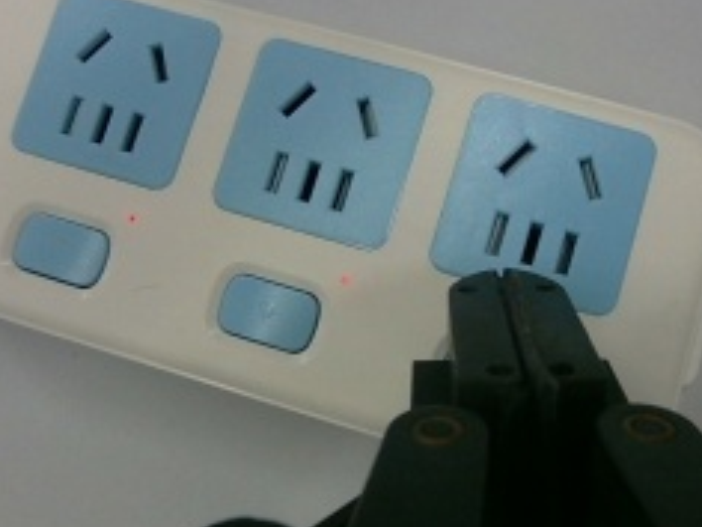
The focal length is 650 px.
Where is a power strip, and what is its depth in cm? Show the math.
Location: (206, 183)
Opposite edges: (234, 387), (326, 30)
Apparent size = √((326 − 234)² + (387 − 30)²) = 369 px
Actual size ≈ 7.0 cm
Depth = focal length × actual size ÷ apparent size = 650 × 7.0 ÷ 369 = 12.3 cm
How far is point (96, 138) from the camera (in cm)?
12.5
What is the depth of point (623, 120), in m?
0.119
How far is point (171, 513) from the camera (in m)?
0.144
